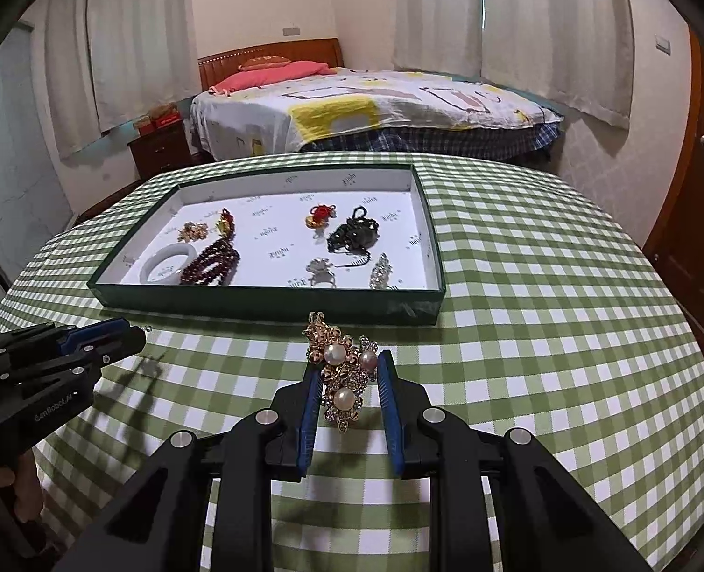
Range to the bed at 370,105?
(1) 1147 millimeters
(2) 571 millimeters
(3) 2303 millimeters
2
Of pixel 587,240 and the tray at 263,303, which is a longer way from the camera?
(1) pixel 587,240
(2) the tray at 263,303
1
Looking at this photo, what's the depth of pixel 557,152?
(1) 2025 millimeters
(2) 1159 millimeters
2
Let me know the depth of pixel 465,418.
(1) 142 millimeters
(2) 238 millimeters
1
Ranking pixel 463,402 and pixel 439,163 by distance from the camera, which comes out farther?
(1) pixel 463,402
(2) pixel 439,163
2
